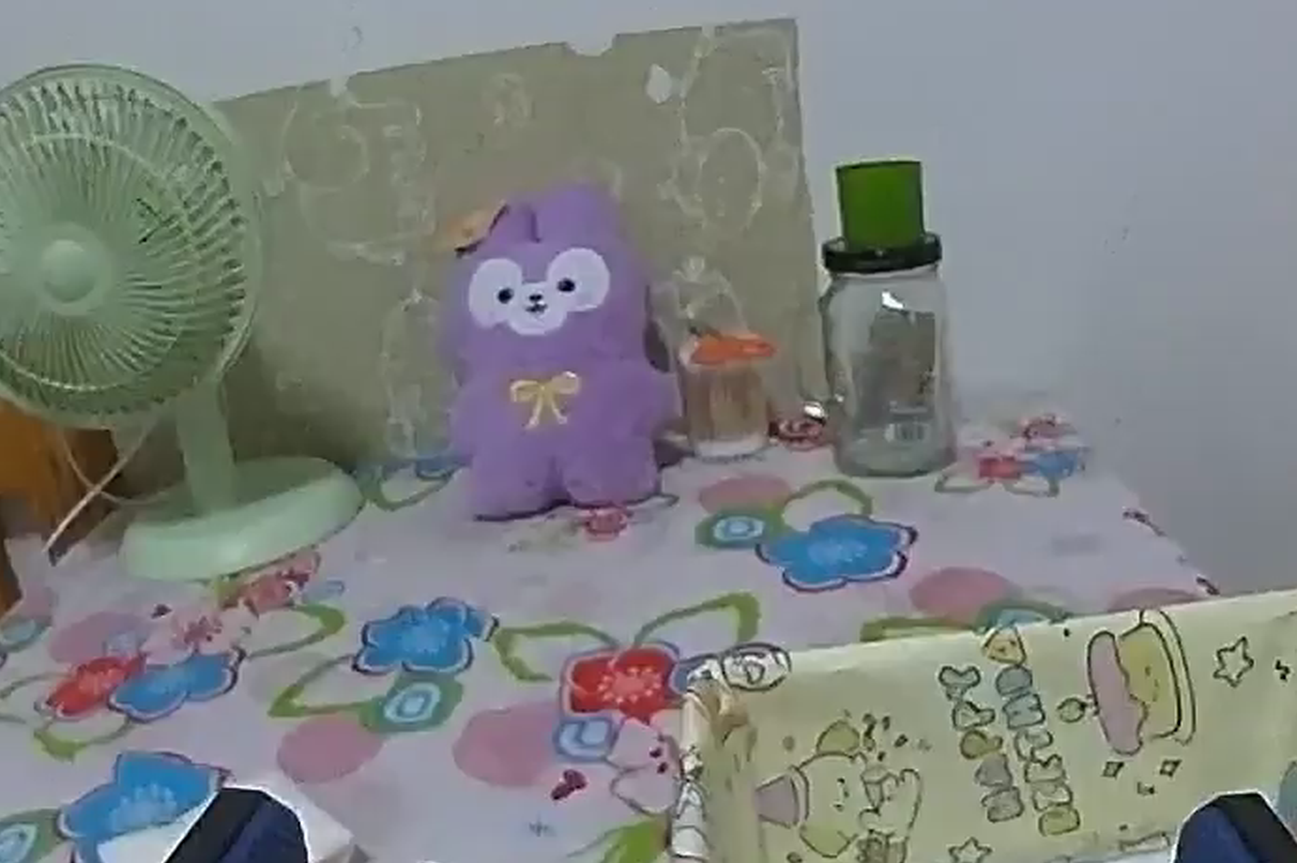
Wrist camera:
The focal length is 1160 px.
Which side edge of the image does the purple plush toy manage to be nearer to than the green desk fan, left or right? right
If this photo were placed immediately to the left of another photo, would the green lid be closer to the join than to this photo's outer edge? yes
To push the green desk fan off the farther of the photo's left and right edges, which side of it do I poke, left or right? left
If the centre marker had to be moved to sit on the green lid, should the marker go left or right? right
